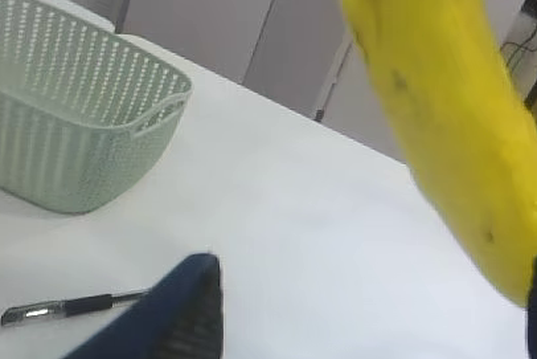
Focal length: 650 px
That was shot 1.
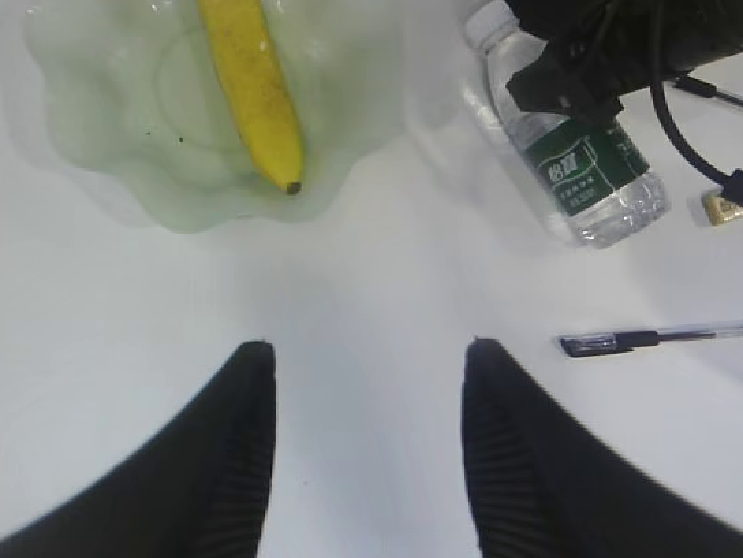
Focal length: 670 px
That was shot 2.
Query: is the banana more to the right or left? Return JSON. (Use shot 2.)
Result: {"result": "left"}
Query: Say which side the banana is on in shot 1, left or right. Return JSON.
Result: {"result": "right"}
